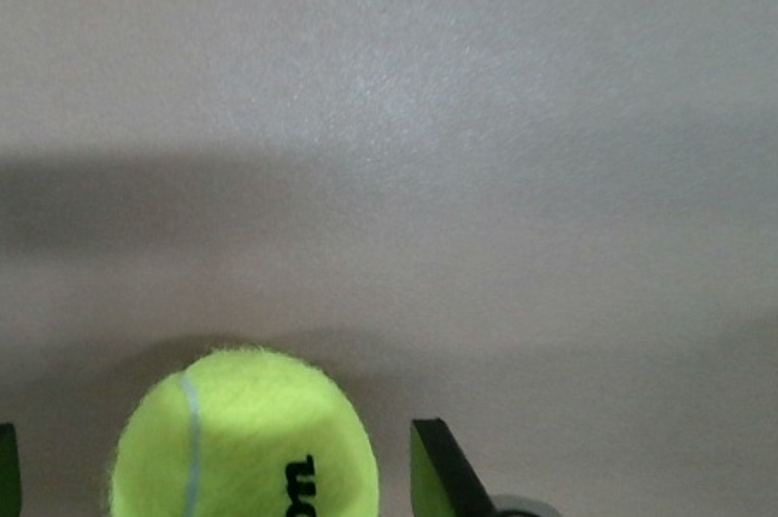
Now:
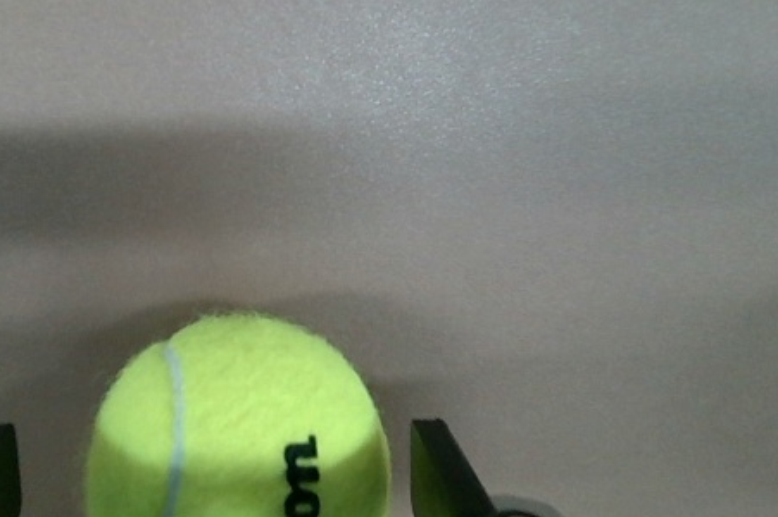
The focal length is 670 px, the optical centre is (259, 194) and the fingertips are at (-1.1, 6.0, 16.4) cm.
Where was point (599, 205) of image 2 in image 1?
[588, 229]
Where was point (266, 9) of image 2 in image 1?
[270, 76]
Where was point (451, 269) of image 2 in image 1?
[443, 286]
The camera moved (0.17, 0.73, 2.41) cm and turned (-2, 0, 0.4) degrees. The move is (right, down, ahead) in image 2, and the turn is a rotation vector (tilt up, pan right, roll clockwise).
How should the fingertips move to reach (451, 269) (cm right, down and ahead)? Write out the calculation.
Same point in image 1: (443, 286)
Lens distortion: small
With the camera's turn undone = (443, 286) rotated by (2, 0, -0.4) degrees = (443, 261)
Parallax in x = 443 − 451 = -8 px, too small to triangulate
Depth by eye ≈ 17.8 cm
Right of the camera = (x − centre x) × depth / focal length = (451 − 259) × 17.8 / 670 = 5.1 cm
Down from the camera = (y − centre y) × depth / focal length = (269 − 194) × 17.8 / 670 = 2.0 cm
Offset = (right, down, depth) − fingertips = (5.1, 2.0, 17.8) − (-1.1, 6.0, 16.4) = (6.2, -4.0, 1.4) cm
Between the fingers? no
